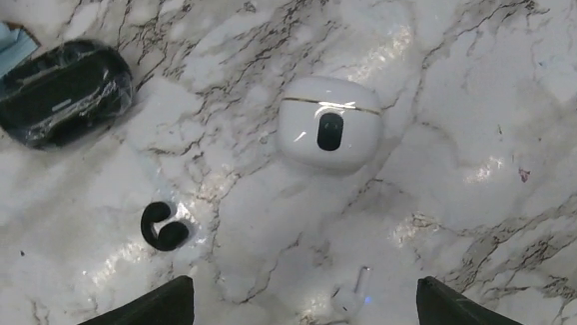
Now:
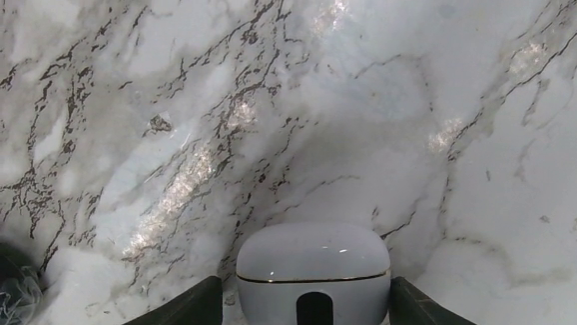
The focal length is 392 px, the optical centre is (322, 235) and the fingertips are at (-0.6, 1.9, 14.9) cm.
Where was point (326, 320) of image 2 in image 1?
[337, 137]
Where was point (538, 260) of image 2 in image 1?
[474, 150]
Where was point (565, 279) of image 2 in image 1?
[491, 168]
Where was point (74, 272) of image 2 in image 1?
[158, 96]
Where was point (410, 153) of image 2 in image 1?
[400, 59]
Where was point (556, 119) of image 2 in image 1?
[486, 56]
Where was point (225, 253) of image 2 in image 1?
[268, 102]
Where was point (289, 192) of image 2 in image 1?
[321, 68]
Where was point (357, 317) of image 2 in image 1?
[357, 139]
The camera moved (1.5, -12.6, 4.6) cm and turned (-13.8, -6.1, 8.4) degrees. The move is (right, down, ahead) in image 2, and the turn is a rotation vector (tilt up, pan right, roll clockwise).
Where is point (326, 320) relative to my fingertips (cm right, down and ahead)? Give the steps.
Match in image 1: (337, 137)
Lens distortion: small
Corrected for the turn = (337, 137) rotated by (13.8, 6.1, -8.4) degrees = (359, 22)
Shift in y = 22 − 320 = -298 px
Pixels from centre = 22 − 235 = -213 px
Depth = (focal length × move down − pixels from centre × move ahead) / shift = (392 × (-12.6) − (-213) × 4.6) / (-298) = (-4939.2 − (-979.8)) / (-298) = -3959.4 / (-298) = 13.3 cm
Right of the camera = (x − centre x) × depth / focal length = (326 − 322) × 13.3 / 392 = 0.1 cm
Down from the camera = (y − centre y) × depth / focal length = (320 − 235) × 13.3 / 392 = 2.9 cm
Offset = (right, down, depth) − fingertips = (0.1, 2.9, 13.3) − (-0.6, 1.9, 14.9) = (0.7, 1.0, -1.6) cm
Would closing now pinch that exact spot? yes
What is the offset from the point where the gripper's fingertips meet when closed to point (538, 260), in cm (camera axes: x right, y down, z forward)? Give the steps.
Match in image 1: (474, 150)
Lens distortion: small
Corrected for the turn = (474, 150) rotated by (13.8, 6.1, -8.4) degrees = (518, 7)
Shift in y = 7 − 260 = -253 px
Pixels from centre = 7 − 235 = -228 px
Depth = (focal length × move down − pixels from centre × move ahead) / shift = (392 × (-12.6) − (-228) × 4.6) / (-253) = (-4939.2 − (-1048.8)) / (-253) = -3890.4 / (-253) = 15.4 cm
Right of the camera = (x − centre x) × depth / focal length = (538 − 322) × 15.4 / 392 = 8.5 cm
Down from the camera = (y − centre y) × depth / focal length = (260 − 235) × 15.4 / 392 = 1.0 cm
Offset = (right, down, depth) − fingertips = (8.5, 1.0, 15.4) − (-0.6, 1.9, 14.9) = (9.1, -0.9, 0.5) cm
Would closing now pinch that exact spot? no
